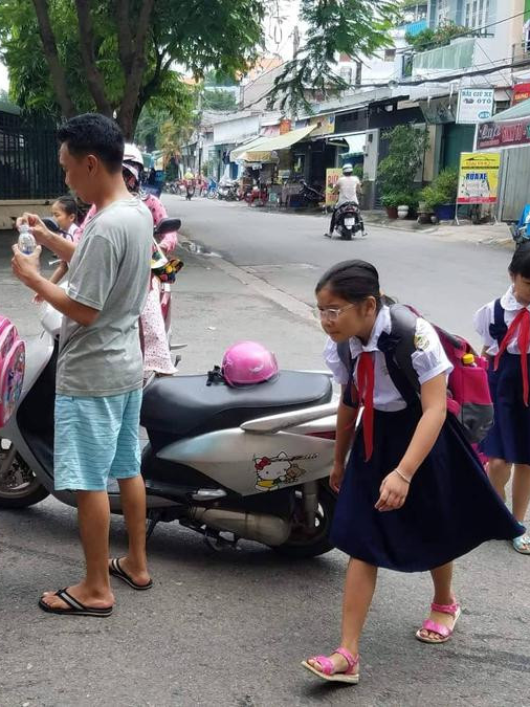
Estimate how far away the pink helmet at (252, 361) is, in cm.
362.3
